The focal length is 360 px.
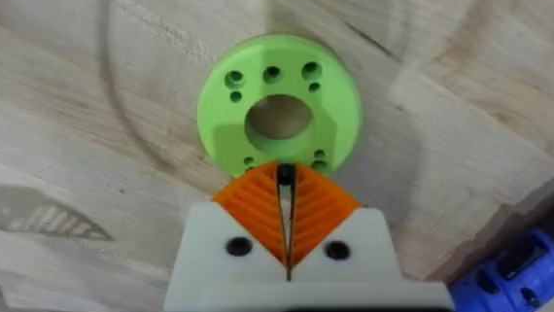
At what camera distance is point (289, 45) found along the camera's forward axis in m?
0.167

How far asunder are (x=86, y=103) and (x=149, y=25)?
2.46 inches

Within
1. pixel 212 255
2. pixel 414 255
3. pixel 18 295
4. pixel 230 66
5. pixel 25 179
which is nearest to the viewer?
pixel 212 255

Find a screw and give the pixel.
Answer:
(285, 175)

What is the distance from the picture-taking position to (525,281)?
233mm

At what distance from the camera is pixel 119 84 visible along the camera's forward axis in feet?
0.651

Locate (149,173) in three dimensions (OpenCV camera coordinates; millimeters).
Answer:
(-83, 11, 232)

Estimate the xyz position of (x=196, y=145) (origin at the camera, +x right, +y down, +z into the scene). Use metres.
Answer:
(-0.049, -0.007, 0.220)

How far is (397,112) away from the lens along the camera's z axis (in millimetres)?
206

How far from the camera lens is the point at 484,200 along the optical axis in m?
0.242

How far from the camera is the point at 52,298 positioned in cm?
30.5

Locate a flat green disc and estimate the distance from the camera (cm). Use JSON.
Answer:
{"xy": [279, 107], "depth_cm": 20.3}

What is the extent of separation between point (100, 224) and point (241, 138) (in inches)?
5.44

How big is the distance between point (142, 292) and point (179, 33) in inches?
8.65

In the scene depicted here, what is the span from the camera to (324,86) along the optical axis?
6.96 inches

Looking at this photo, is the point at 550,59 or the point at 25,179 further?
the point at 25,179

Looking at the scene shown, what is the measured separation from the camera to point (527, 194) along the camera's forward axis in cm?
23.9

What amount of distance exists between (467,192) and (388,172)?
59 mm

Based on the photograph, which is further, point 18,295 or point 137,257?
point 18,295
